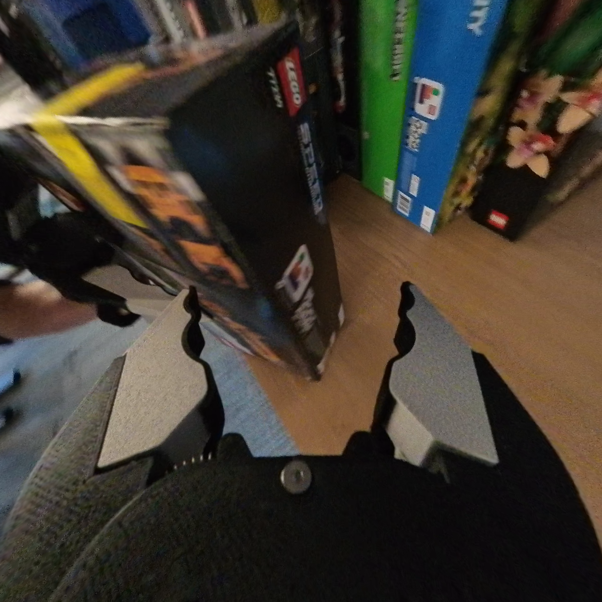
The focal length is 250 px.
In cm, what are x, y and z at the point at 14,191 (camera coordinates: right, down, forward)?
(-19.3, -7.4, 17.0)

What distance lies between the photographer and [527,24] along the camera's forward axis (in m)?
0.184

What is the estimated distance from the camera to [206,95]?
73 millimetres

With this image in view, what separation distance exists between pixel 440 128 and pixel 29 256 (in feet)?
1.233

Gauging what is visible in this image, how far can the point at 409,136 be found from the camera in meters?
0.284

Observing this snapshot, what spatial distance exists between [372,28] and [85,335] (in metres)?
1.738

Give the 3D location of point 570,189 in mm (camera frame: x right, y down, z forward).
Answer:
(310, -128, 291)

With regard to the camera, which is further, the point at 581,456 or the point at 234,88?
the point at 581,456

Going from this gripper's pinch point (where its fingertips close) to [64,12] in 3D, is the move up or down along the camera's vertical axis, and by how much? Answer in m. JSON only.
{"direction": "up", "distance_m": 1.506}

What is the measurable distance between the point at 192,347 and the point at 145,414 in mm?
34

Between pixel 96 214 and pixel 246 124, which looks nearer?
pixel 246 124

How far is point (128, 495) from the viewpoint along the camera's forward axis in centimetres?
5.1

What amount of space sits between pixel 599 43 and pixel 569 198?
206 millimetres

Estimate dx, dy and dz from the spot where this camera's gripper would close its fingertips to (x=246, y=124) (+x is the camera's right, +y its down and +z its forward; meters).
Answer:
(-0.017, -0.049, -0.065)

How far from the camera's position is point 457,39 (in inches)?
7.67

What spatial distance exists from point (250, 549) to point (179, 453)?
0.103ft

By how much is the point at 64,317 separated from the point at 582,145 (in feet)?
1.631

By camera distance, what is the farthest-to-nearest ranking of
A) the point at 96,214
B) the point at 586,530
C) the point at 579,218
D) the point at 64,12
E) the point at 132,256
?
the point at 64,12 > the point at 579,218 > the point at 132,256 > the point at 96,214 > the point at 586,530

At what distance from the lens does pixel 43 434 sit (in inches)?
44.12

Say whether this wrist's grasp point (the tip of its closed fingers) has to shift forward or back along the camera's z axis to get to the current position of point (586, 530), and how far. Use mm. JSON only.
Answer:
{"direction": "back", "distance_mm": 107}

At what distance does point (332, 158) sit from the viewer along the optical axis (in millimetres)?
432

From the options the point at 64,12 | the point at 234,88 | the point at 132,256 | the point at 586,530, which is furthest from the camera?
the point at 64,12

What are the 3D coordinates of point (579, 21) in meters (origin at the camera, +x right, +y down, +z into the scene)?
(0.193, -0.194, 0.175)

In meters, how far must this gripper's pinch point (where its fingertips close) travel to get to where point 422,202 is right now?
0.259

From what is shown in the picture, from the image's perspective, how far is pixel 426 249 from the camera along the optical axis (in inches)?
13.42

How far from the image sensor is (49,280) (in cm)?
19.3

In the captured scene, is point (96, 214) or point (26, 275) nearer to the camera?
point (96, 214)
